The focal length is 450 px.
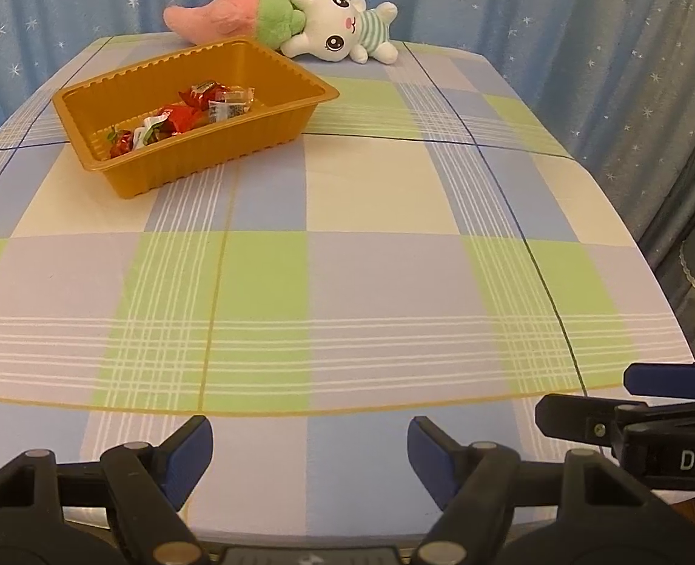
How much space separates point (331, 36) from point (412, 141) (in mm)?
258

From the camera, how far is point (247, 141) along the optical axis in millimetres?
451

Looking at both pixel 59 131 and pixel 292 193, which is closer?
pixel 292 193

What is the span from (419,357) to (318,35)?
0.552 metres

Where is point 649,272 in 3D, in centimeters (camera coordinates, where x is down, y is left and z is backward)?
(-1.8, -35.0, -44.0)

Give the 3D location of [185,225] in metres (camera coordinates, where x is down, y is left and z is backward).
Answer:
(-0.054, 0.146, -0.391)

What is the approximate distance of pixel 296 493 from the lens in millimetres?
250

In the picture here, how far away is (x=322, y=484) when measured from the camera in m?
0.256

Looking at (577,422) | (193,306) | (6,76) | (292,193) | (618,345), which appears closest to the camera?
(577,422)

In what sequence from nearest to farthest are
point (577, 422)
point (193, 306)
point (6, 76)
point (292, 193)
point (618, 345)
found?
point (577, 422) → point (193, 306) → point (618, 345) → point (292, 193) → point (6, 76)

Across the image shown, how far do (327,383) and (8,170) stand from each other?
0.460 metres

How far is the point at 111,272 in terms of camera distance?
0.343 meters

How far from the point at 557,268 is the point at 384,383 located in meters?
0.231

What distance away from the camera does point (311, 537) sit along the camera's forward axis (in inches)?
9.20

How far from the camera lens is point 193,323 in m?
0.322

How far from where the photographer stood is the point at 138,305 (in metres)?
0.326

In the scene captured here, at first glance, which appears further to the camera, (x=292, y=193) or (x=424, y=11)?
(x=424, y=11)

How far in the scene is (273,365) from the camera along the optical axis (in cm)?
30.8

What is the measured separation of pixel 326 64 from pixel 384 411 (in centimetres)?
58.1

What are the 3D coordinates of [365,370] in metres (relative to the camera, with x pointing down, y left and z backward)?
(0.062, -0.013, -0.316)

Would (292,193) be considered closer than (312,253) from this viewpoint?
No

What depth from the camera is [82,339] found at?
29.7cm

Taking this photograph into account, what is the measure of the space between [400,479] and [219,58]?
54.4 centimetres
